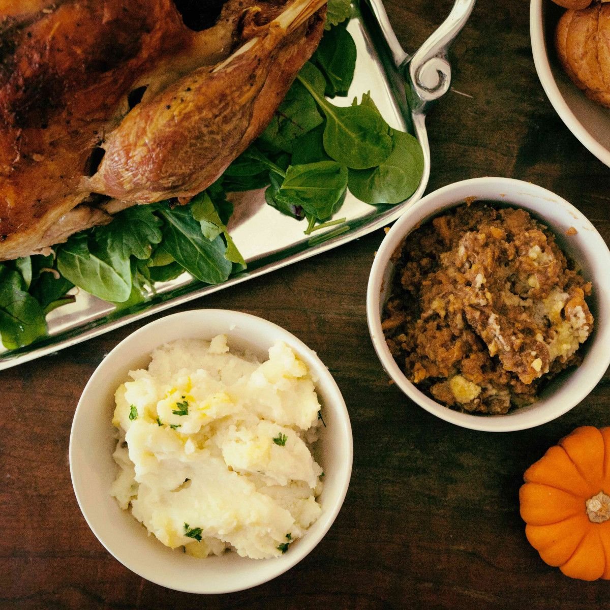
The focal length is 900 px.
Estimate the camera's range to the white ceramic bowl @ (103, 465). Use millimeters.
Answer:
Close to 495 mm.
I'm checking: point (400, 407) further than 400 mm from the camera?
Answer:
yes
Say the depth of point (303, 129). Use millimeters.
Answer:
Estimated at 533 mm.
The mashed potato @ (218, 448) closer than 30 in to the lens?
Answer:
yes
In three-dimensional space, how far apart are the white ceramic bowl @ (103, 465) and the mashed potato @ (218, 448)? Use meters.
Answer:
Roughly 0.073 m in a straight line.
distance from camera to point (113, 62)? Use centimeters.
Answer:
It's roughly 43.0 cm from the lens.
